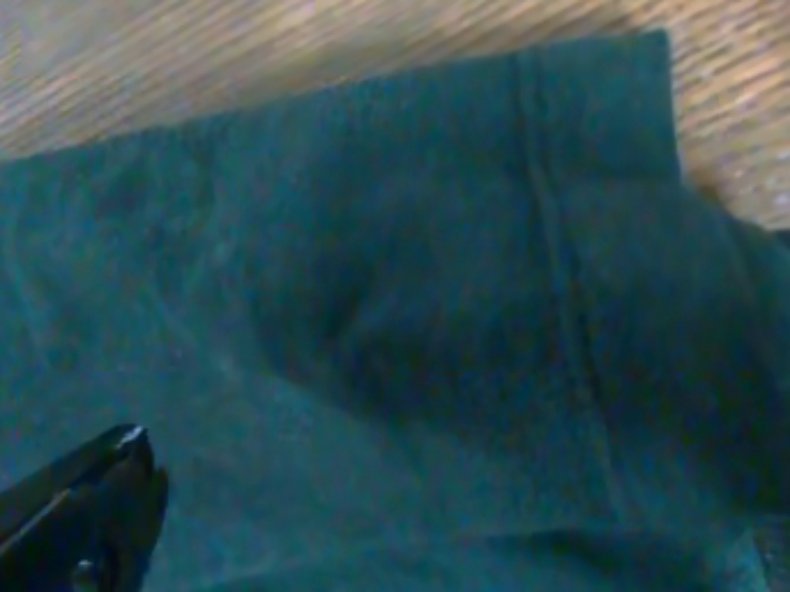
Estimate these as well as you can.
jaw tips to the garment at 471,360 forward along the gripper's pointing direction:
0.8 in.
